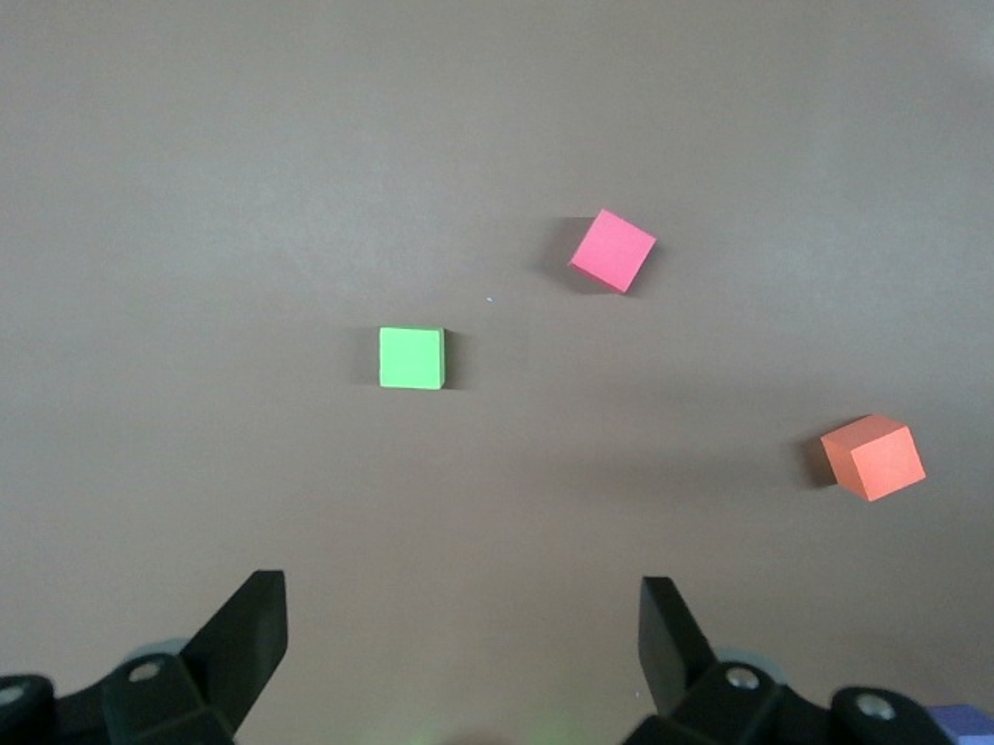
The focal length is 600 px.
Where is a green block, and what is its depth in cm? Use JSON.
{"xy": [412, 353], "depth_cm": 59.9}
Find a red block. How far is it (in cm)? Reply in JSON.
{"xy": [612, 252], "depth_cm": 58.3}
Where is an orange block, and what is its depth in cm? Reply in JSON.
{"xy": [872, 453], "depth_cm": 60.2}
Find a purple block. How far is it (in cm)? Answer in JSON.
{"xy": [971, 720], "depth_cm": 67.8}
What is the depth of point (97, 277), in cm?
65.2
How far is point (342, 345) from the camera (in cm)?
65.9
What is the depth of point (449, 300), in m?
0.650
